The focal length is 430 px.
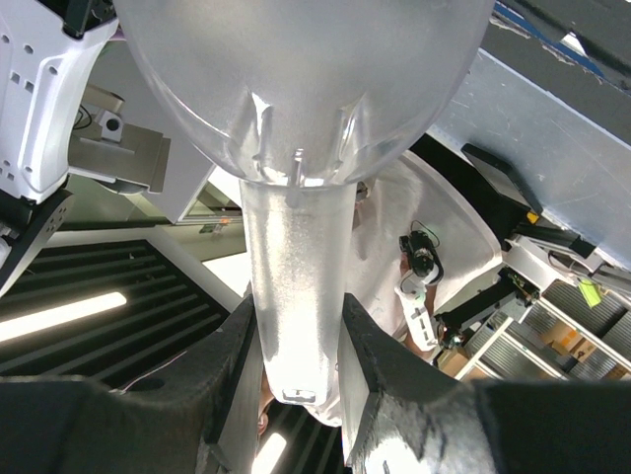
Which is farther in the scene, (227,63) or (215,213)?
(215,213)

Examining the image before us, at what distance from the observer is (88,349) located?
2450 mm

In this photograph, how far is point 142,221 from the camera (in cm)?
378.4

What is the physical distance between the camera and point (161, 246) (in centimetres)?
371.1

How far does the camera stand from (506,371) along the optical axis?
3.68 meters

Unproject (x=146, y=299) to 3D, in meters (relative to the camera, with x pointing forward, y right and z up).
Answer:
(3.119, -1.257, -0.465)

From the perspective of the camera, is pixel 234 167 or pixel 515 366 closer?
pixel 234 167

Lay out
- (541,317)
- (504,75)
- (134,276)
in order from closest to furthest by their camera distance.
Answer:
(504,75) < (134,276) < (541,317)

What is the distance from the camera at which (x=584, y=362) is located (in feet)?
11.59

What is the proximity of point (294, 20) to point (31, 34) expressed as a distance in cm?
30.8

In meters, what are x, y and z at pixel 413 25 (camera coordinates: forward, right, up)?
(0.067, 0.015, 0.033)

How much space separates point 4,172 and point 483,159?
1.763 feet

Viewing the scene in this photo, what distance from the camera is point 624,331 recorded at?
137.55 inches

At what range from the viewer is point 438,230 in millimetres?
910

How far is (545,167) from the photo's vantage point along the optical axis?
0.46m

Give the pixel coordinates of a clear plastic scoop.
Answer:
[306,88]

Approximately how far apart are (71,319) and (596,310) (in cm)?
388.5

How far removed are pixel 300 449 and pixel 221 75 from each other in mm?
3183
